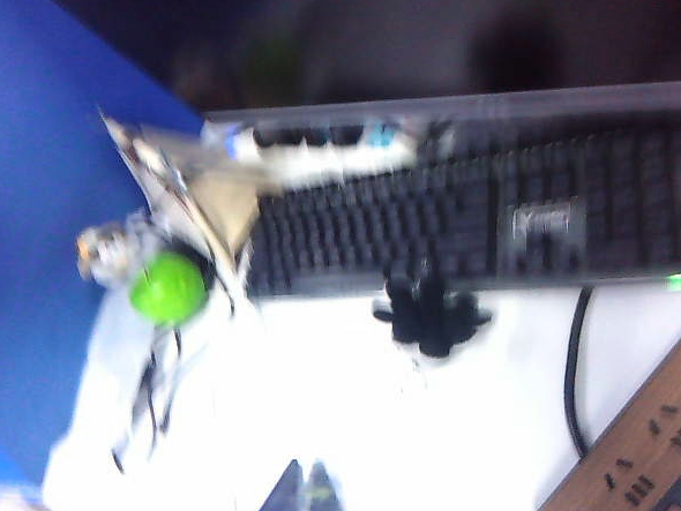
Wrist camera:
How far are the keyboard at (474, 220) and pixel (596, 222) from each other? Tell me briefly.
About 0.091 m apart.
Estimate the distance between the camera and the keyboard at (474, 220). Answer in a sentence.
It's 0.427 m away.
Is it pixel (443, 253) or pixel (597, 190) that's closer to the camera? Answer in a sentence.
Pixel (597, 190) is closer to the camera.
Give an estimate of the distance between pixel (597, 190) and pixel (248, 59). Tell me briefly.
Best guess: 0.274 m.
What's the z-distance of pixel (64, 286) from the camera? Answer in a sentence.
Pixel (64, 286) sits about 0.670 m away.
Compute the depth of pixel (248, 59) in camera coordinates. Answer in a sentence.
The depth is 0.396 m.
